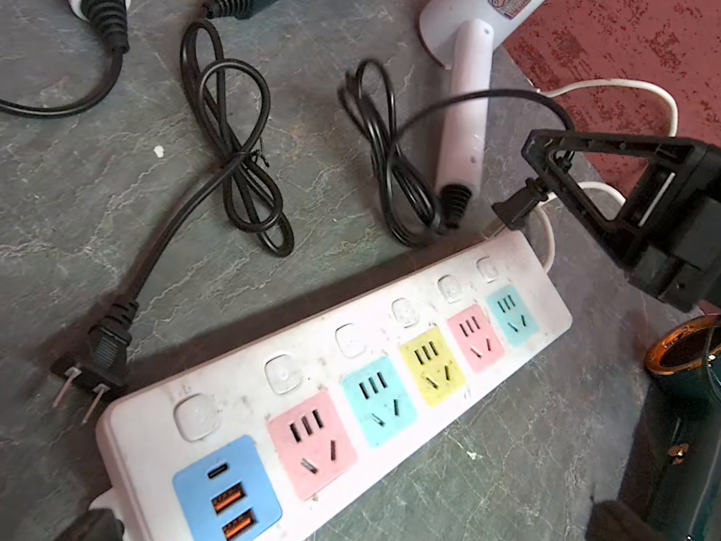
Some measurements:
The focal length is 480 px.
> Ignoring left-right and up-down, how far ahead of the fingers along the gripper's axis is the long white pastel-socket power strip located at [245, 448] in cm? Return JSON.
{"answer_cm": 8.1}
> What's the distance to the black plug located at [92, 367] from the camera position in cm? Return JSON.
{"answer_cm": 18.9}
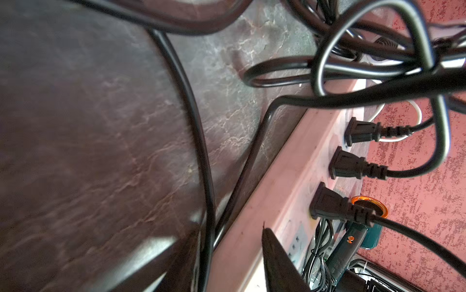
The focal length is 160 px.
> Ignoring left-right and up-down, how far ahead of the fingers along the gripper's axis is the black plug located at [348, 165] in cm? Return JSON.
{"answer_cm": 6.1}
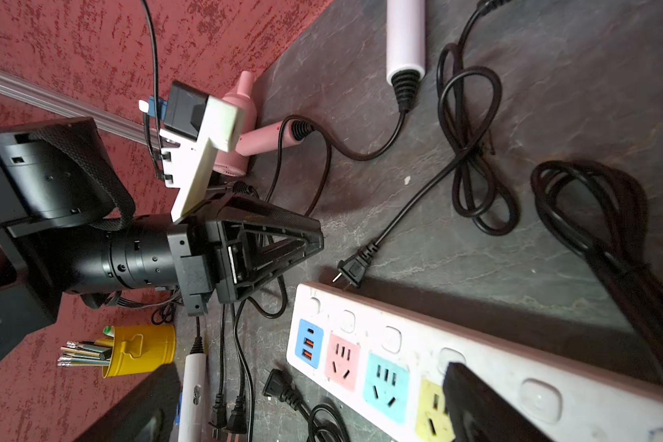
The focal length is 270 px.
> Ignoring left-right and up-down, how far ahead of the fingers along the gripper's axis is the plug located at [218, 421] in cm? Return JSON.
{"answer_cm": 16.3}
